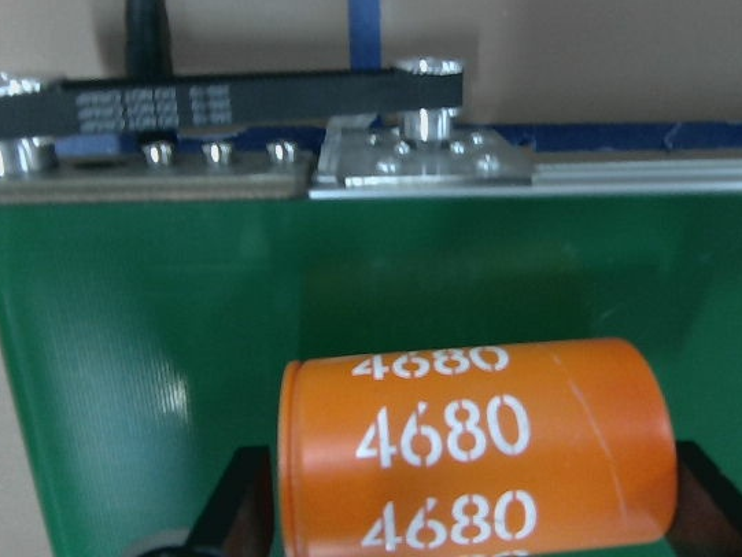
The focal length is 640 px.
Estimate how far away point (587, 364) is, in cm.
14.1
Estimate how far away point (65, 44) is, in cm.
19.8
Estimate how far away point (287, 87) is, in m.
0.16
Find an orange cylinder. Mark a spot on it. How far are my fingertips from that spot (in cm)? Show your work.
Where the fingertips would meet: at (460, 458), depth ≈ 16.0 cm
Orange cylinder: at (512, 447), depth ≈ 12.8 cm
Ahead = object depth - fingertip depth = 12.8 - 16.0 = -3.2 cm
Right of the fingertips ≈ 0.8 cm
Down from the fingertips ≈ -1.4 cm
Straight-line distance = √(ahead² + right² + down²) = √((-3.2)² + 0.8² + (-1.4)²) = 3.6 cm
